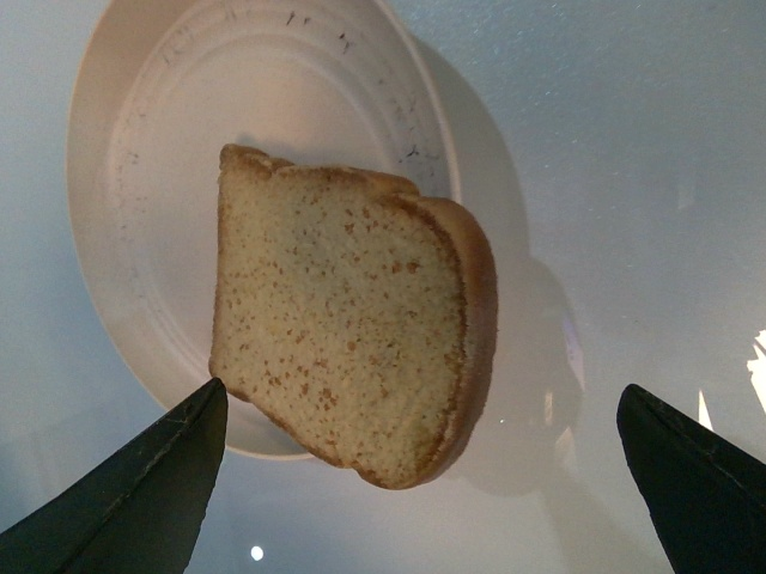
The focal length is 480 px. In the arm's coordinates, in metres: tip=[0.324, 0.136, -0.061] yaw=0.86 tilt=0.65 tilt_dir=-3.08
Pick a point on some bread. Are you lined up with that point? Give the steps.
Bread: at (340, 324)
Spot straight below the gripper: (481, 359)
Offset right in the picture ≈ -0.055 m
Offset up in the picture ≈ 0.004 m
Picture right, in the arm's axes = (cos(yaw), sin(yaw)) = (cos(0.86), sin(0.86)) = (0.652, 0.758)
Picture up, in the arm's axes = (-sin(yaw), cos(yaw)) = (-0.758, 0.652)
Move = offset right × picture right + offset up × picture up = -0.055 × (0.652, 0.758) + 0.004 × (-0.758, 0.652) = (-0.039, -0.039) m
Target = tip + move = (0.324, 0.136) + (-0.039, -0.039) = (0.285, 0.097) m
Distance to move = √((-0.039)² + (-0.039)²) = 0.055 m
Lined up (within 0.02 m)? 0.055 ≥ 0.02, so no
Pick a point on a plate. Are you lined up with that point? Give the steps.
Plate: at (156, 181)
Spot straight below the gripper: (481, 359)
Offset right in the picture ≈ -0.198 m
Offset up in the picture ≈ 0.069 m
Picture right, in the arm's axes = (cos(yaw), sin(yaw)) = (cos(0.86), sin(0.86)) = (0.652, 0.758)
Picture up, in the arm's axes = (-sin(yaw), cos(yaw)) = (-0.758, 0.652)
Move = offset right × picture right + offset up × picture up = -0.198 × (0.652, 0.758) + 0.069 × (-0.758, 0.652) = (-0.181, -0.105) m
Target = tip + move = (0.324, 0.136) + (-0.181, -0.105) = (0.143, 0.031) m
Distance to move = √((-0.181)² + (-0.105)²) = 0.209 m
Lined up (within 0.02 m)? 0.209 ≥ 0.02, so no
